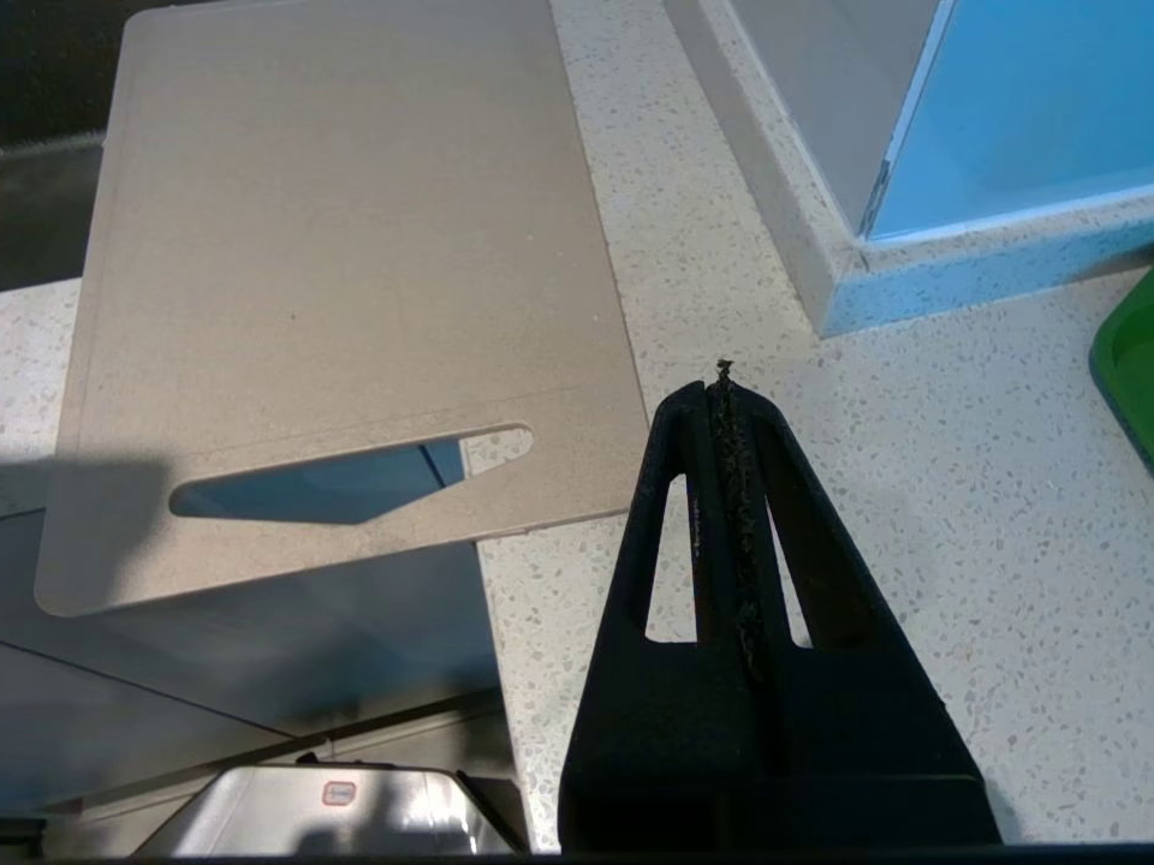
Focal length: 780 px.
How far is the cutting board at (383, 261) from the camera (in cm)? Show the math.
Actual size ≈ 25.2 cm
Edges: (77, 320), (599, 221)
Size in the image = sqrt((599 - 77)^2 + (320 - 221)^2) = 531 px
Depth = focal length * actual size / size in the image = 780 * 25.2 / 531 = 37.0 cm
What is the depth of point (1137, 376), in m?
0.351
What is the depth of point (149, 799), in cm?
108.8
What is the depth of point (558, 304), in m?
0.367
